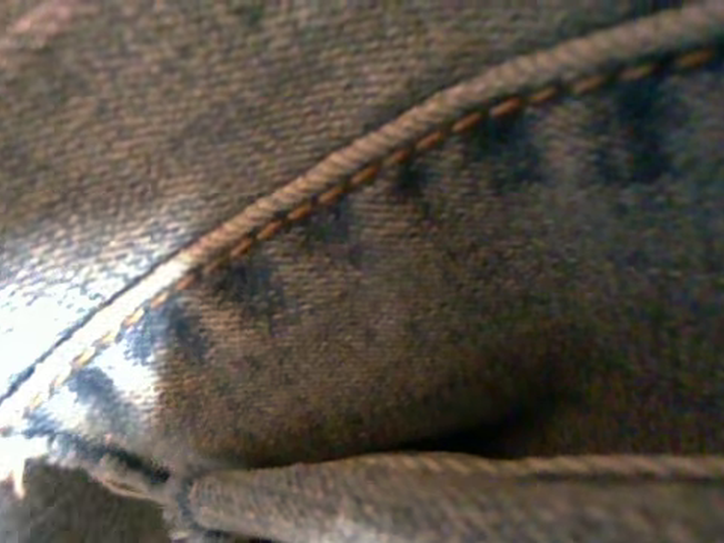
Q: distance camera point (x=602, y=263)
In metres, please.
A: 0.072
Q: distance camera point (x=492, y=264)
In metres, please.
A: 0.073
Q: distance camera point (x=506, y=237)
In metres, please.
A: 0.072
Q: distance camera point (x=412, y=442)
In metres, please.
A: 0.080
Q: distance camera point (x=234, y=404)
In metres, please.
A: 0.077
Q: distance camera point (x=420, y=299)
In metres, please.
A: 0.074
